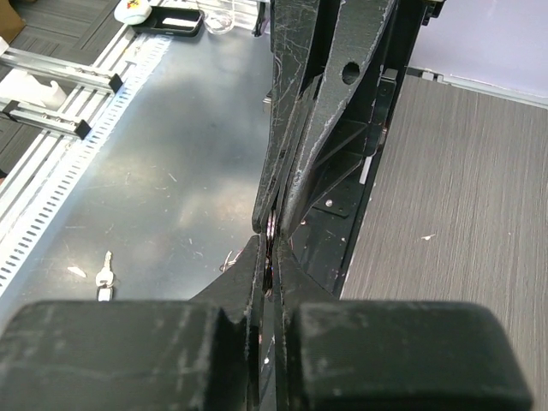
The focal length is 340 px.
Could you estimate how far the spot at (398, 261) is from the camera?
a. 1062 millimetres b. 232 millimetres c. 496 millimetres
=> c
Could you estimate how far the small silver key near (105, 277) is from the camera?
a. 498 millimetres b. 323 millimetres c. 768 millimetres
=> a
Would you say the spot at (423, 276) or the spot at (464, 337) is farther from the camera?
a. the spot at (464, 337) b. the spot at (423, 276)
=> b
Do you think the spot at (42, 85) or the spot at (450, 208) is closer to the camera?
a. the spot at (450, 208) b. the spot at (42, 85)
=> a
